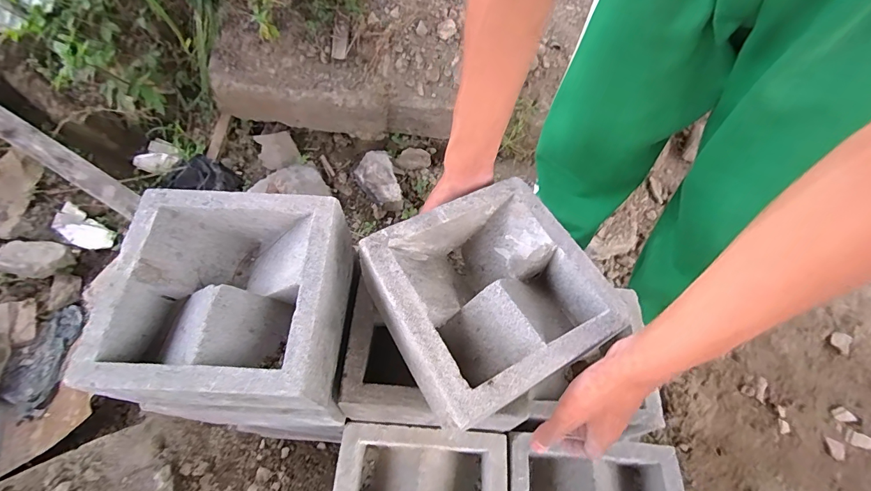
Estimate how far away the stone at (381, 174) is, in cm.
110.0
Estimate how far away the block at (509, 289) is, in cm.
41.4
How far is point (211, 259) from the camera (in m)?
0.36
